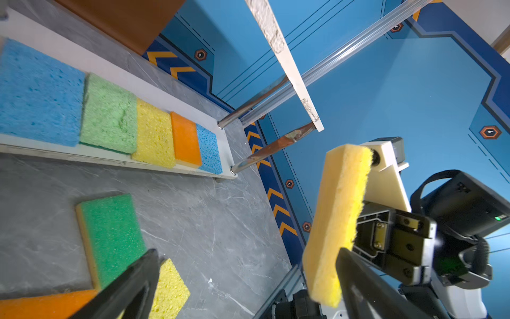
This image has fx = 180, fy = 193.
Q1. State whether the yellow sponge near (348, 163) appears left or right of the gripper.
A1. right

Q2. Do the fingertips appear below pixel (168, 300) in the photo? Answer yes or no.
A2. No.

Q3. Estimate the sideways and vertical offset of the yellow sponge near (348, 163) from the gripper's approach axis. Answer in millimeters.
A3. right: 78; up: 22

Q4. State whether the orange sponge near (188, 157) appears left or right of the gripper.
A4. left

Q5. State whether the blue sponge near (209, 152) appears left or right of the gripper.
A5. left

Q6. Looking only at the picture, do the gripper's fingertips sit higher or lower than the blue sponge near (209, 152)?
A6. Lower.

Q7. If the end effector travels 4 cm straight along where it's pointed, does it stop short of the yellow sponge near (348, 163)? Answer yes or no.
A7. Yes.

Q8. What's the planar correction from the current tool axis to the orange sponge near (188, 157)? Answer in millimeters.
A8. left: 124; down: 86

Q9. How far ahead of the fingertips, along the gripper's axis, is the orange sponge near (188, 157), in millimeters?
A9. 282

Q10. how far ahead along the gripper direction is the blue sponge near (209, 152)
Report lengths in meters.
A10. 0.361

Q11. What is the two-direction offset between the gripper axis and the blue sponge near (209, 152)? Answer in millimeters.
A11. left: 95; down: 111

